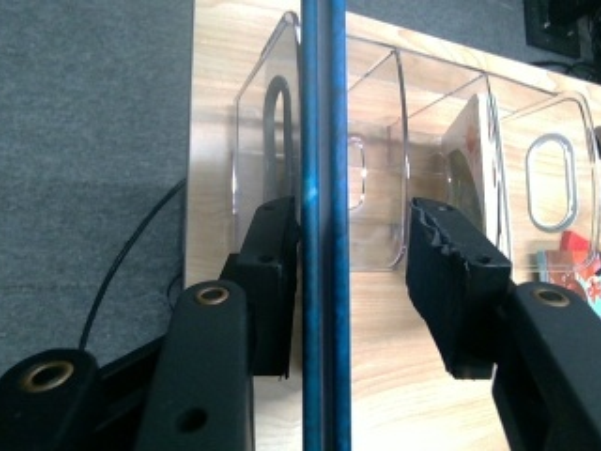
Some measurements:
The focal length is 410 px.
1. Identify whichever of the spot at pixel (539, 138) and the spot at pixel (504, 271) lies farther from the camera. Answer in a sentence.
It would be the spot at pixel (539, 138).
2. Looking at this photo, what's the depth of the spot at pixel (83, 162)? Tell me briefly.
879 millimetres or so.
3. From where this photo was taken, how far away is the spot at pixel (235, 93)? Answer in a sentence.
It's 350 millimetres away.
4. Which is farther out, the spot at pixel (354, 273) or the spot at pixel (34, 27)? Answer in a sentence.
That would be the spot at pixel (34, 27).
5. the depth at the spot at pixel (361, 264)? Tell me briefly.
Maybe 380 millimetres.
